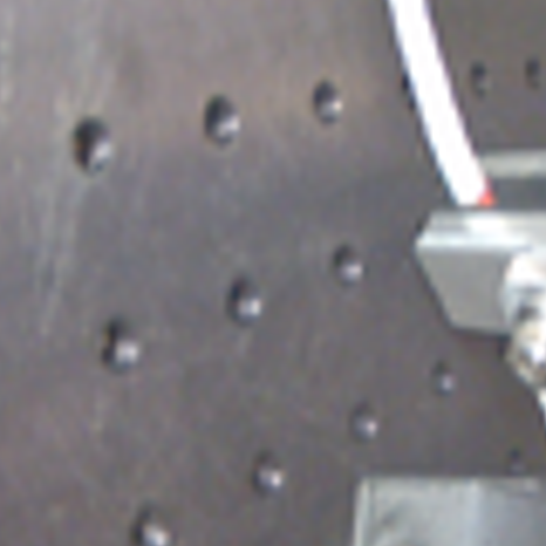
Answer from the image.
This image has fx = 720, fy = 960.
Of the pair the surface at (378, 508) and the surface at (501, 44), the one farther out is the surface at (501, 44).
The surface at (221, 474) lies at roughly 12.4 centimetres from the camera.
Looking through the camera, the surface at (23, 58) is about 10.3 centimetres away.
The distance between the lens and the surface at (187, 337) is 12.0 centimetres.
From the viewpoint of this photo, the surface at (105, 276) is 11.2 centimetres away.
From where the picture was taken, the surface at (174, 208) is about 11.9 centimetres away.
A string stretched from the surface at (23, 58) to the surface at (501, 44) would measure 11.8 centimetres.
